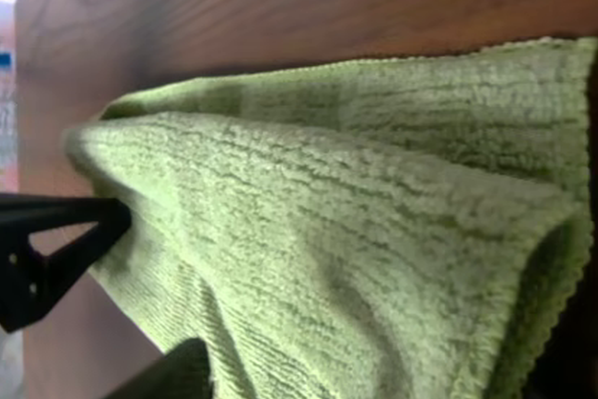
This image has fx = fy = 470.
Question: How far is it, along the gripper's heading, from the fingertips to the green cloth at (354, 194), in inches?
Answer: 0.9 inches

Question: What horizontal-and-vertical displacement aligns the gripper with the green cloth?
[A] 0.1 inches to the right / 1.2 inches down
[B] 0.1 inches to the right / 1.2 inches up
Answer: B

